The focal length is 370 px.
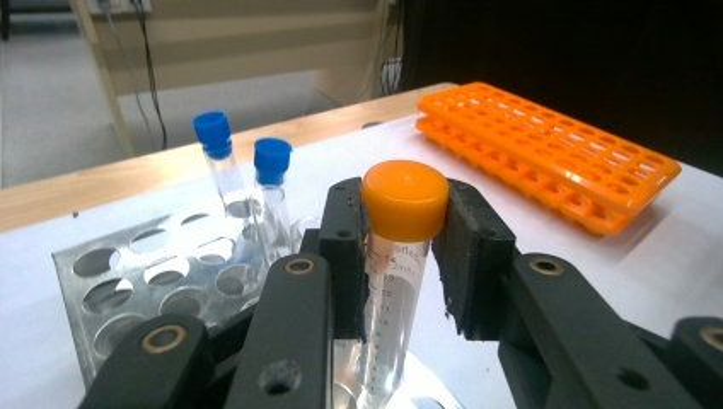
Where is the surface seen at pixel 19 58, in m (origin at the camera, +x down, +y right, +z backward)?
(-0.976, -2.292, -2.476)

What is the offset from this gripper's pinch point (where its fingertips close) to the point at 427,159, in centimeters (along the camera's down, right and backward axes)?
(-5.6, 6.5, -30.0)

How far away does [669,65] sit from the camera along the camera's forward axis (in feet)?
2.815

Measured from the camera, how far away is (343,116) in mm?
529

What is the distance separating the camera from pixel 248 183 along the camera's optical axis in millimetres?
348

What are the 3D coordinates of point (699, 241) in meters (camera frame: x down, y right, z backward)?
(0.035, 0.312, -0.336)

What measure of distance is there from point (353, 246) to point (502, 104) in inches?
16.42

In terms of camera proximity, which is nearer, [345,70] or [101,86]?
[101,86]

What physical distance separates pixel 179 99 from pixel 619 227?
87.36 inches

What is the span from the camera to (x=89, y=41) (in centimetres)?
117.9

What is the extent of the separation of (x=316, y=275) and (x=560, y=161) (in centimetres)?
33.2

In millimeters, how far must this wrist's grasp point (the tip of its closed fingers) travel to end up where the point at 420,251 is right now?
14

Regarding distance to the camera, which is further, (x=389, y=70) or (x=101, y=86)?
(x=389, y=70)

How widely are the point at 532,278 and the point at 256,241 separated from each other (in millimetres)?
145

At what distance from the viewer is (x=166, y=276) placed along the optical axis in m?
0.163

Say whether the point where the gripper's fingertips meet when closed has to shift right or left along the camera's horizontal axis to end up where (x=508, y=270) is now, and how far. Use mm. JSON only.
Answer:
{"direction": "right", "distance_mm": 21}

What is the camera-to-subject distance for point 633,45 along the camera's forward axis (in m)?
0.906

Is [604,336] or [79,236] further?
[79,236]

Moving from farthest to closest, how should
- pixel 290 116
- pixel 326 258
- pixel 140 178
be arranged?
1. pixel 290 116
2. pixel 140 178
3. pixel 326 258

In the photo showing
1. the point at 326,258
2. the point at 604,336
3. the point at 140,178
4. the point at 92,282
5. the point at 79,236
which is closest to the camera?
the point at 604,336

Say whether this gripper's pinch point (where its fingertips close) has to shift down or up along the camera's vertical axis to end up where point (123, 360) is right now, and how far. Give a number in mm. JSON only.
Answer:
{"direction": "down", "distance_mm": 16}

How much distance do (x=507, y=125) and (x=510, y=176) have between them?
0.062 meters

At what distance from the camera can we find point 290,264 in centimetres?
7.4

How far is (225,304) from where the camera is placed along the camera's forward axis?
15.5 cm

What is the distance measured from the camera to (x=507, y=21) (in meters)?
1.176

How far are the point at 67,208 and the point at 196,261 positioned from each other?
243mm

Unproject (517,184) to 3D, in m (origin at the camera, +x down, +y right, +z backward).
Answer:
(-0.018, 0.155, -0.361)
